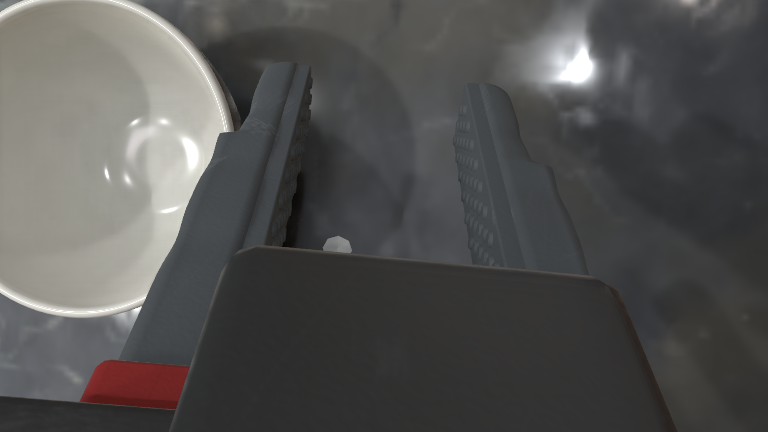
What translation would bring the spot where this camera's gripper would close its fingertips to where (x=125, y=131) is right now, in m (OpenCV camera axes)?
(-0.107, -0.007, 0.109)

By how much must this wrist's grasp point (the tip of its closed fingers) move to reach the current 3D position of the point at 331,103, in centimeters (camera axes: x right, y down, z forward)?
(-2.2, -1.9, 10.9)

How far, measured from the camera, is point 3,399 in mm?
63

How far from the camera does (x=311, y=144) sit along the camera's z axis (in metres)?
0.277

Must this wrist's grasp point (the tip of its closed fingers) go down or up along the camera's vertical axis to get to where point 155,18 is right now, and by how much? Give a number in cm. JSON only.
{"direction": "up", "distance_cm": 3.4}

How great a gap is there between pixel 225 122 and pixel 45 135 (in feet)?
0.321

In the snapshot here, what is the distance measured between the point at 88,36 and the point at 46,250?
3.14 inches

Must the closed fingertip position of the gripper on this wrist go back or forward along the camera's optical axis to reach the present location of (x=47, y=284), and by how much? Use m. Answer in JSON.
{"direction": "forward", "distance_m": 0.064}

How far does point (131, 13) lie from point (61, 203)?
9.2 cm

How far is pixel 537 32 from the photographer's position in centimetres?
26.5

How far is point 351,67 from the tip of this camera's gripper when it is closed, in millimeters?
113

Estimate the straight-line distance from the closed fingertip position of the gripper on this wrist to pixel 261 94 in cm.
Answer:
3.5

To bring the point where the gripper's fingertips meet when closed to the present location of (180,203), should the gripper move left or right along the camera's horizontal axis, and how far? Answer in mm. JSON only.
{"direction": "left", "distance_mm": 84}

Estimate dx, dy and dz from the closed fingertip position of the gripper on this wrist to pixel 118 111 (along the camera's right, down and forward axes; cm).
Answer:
(-10.9, -1.5, 10.6)

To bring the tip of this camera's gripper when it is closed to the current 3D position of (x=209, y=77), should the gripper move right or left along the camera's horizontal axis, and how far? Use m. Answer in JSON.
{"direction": "left", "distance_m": 0.055}

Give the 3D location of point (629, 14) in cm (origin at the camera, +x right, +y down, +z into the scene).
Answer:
(9.6, -7.9, 26.1)

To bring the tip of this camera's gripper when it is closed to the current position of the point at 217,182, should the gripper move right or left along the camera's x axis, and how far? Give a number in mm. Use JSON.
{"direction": "left", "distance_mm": 29}

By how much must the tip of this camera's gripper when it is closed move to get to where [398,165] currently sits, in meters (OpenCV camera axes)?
(0.006, 0.007, 0.107)

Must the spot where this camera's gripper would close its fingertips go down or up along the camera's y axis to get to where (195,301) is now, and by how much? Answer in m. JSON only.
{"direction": "down", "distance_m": 0.039}

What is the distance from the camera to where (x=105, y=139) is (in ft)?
0.901
